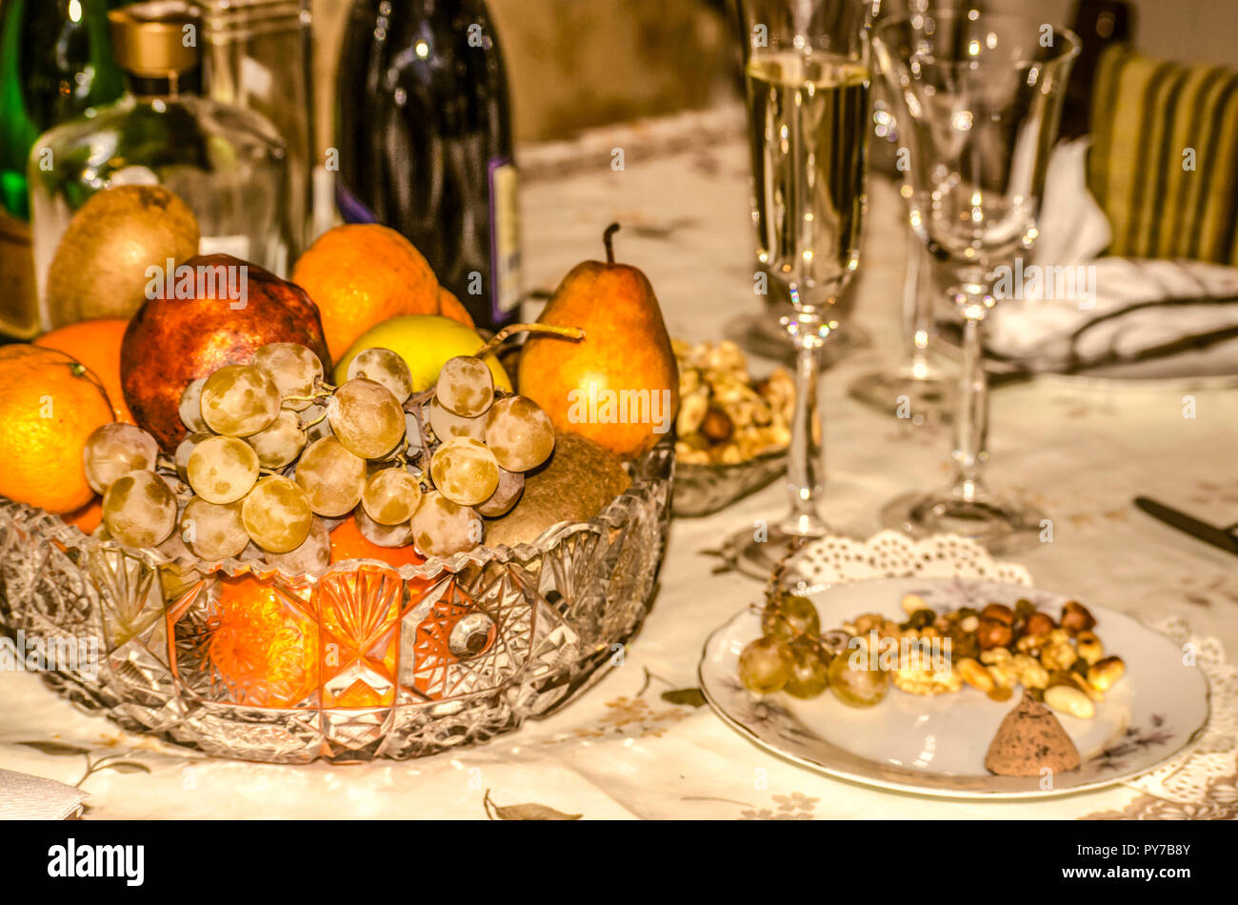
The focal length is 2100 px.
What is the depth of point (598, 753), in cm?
73.1
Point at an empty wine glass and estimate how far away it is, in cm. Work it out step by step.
Location: (974, 211)
Edge pixels: (967, 533), (978, 13)
Size in pixels = √((978 − 967)² + (533 − 13)²) = 520 px
Real size ≈ 21.7 cm
Depth = focal length × real size ÷ size in pixels = 2100 × 21.7 ÷ 520 = 87.6 cm
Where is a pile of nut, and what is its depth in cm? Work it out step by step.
Location: (1003, 653)
Edge pixels: (842, 627), (1125, 669)
Size in pixels = √((1125 − 842)² + (669 − 627)²) = 286 px
Real size ≈ 10.2 cm
Depth = focal length × real size ÷ size in pixels = 2100 × 10.2 ÷ 286 = 74.9 cm
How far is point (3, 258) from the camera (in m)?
1.057
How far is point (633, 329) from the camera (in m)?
0.775
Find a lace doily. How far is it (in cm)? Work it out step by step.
Location: (900, 558)
Edge pixels: (793, 558), (1027, 571)
Size in pixels = √((1027 − 793)² + (571 − 558)²) = 234 px
Real size ≈ 9.4 cm
Depth = focal length × real size ÷ size in pixels = 2100 × 9.4 ÷ 234 = 84.4 cm
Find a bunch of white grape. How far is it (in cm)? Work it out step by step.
Location: (322, 458)
Edge pixels: (91, 480), (552, 440)
Size in pixels = √((552 − 91)² + (480 − 440)²) = 463 px
Real size ≈ 15.0 cm
Depth = focal length × real size ÷ size in pixels = 2100 × 15.0 ÷ 463 = 68.0 cm
